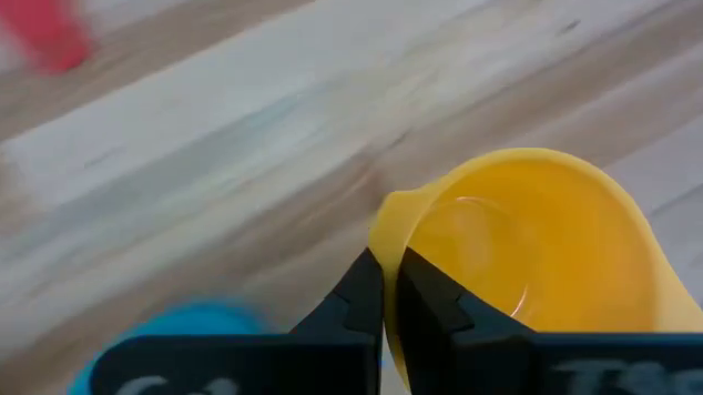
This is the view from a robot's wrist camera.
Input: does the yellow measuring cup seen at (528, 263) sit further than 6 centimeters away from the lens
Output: Yep
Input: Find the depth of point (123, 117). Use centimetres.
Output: Close to 20.4 centimeters.
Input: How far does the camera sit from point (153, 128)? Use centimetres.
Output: Somewhere near 20.6 centimeters.
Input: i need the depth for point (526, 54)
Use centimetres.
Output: About 22.8 centimeters from the camera.
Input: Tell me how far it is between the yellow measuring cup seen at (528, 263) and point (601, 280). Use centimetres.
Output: Best guess: 2.4 centimeters.
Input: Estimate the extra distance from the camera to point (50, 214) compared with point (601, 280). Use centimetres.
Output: It's 7.9 centimeters farther away.
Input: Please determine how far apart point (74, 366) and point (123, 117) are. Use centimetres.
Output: About 14.7 centimeters apart.
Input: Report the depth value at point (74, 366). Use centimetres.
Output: The camera is 20.6 centimeters from point (74, 366).
